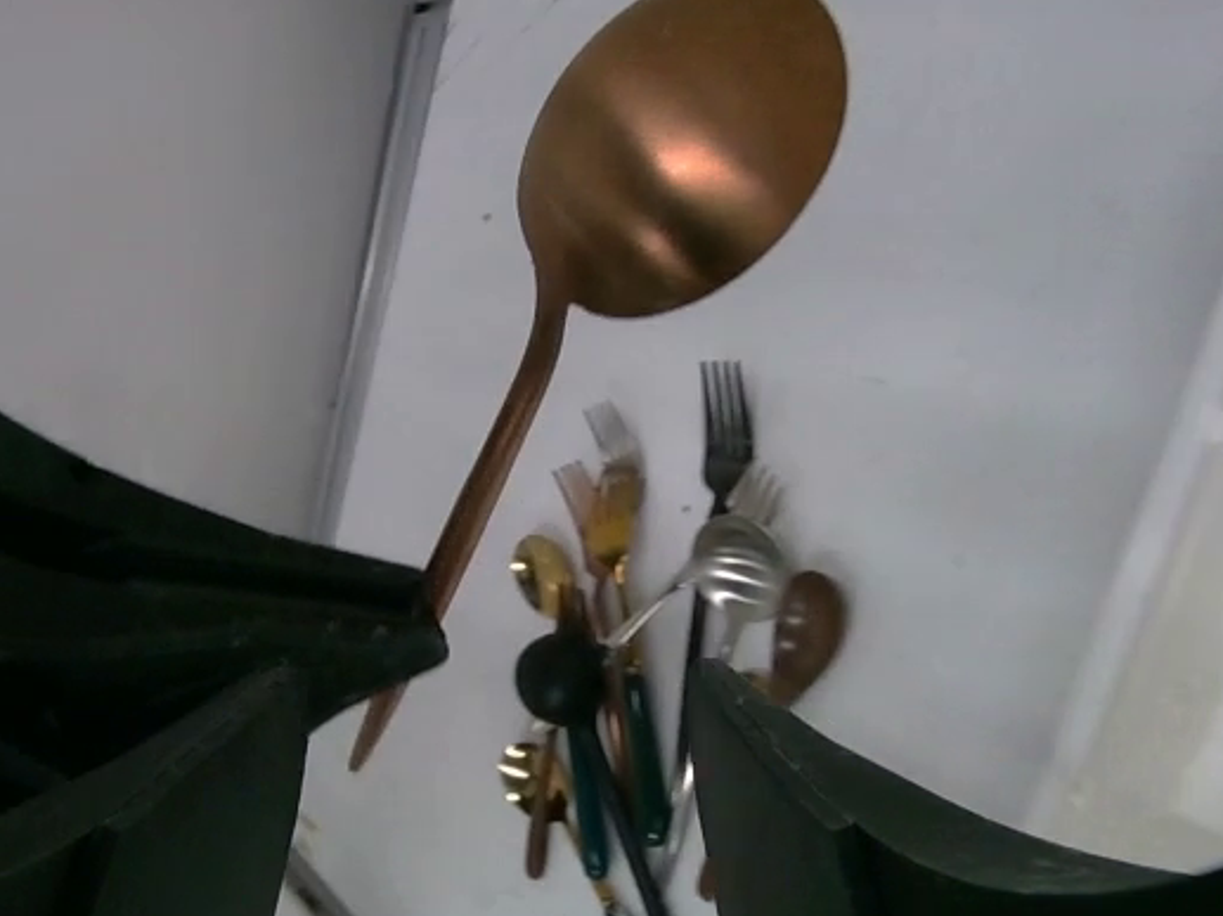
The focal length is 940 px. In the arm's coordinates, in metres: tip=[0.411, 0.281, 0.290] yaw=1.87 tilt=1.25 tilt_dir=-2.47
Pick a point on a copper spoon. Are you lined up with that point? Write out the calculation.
Copper spoon: pixel (812, 611)
Where the gripper would land if it went straight down: (1076, 713)
Gap right in the picture: about -0.091 m
Gap up in the picture: about 0.046 m
Picture right, in the arm's axes = (cos(yaw), sin(yaw)) = (cos(1.87), sin(1.87)) = (-0.295, 0.956)
Picture up, in the arm's axes = (-sin(yaw), cos(yaw)) = (-0.956, -0.295)
Move = gap right * picture right + gap up * picture up = -0.091 * (-0.295, 0.956) + 0.046 * (-0.956, -0.295) = (-0.017, -0.101) m
Target = tip + move = (0.411, 0.281) + (-0.017, -0.101) = (0.394, 0.180) m
Length of the move = sqrt((-0.017)^2 + (-0.101)^2) = 0.102 m
Lined up (within 0.02 m)? 0.102 >= 0.02, so no
